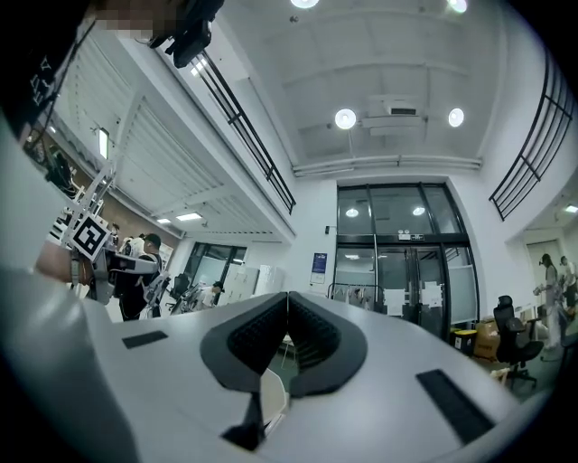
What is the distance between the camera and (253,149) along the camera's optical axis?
2162 mm

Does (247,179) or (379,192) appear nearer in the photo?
(247,179)

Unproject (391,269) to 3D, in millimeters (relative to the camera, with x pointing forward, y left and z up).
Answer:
(2219, -1948, -815)

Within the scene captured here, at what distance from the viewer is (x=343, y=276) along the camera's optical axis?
253.7cm

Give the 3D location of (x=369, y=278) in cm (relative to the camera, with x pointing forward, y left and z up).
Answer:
(231.8, -152.7, -98.6)

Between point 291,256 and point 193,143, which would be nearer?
point 193,143

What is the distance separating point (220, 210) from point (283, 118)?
2.672m

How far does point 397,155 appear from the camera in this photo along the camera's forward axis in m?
2.573

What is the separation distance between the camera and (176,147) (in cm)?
144.4

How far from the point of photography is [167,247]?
4.503m

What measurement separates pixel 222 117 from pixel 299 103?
2.390 metres

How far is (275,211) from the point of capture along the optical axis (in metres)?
2.421

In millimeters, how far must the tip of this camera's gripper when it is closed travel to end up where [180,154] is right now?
2428

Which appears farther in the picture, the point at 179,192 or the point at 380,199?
the point at 380,199

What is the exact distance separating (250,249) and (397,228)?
3.541 meters

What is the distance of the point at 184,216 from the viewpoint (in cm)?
263.8

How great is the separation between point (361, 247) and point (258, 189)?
231.7cm

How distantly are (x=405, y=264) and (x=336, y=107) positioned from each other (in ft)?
12.244

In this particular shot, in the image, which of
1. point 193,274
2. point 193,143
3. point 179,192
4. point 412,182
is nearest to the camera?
point 193,143

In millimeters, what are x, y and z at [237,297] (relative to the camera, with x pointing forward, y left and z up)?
(2501, 1074, -1410)

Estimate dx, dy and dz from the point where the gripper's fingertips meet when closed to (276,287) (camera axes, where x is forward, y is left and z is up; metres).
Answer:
(2.415, 0.250, -1.102)

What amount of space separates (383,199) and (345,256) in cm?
181.9

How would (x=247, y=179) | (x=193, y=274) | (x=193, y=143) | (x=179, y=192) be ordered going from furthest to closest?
(x=193, y=274) → (x=179, y=192) → (x=247, y=179) → (x=193, y=143)

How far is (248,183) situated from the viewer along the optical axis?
70.39 inches

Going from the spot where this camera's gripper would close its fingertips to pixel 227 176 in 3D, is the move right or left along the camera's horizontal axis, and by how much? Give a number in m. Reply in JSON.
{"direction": "left", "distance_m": 0.757}

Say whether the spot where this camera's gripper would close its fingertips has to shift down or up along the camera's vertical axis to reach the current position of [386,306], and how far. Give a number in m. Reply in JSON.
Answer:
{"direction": "down", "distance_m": 1.338}

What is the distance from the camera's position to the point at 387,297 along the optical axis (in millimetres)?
1999
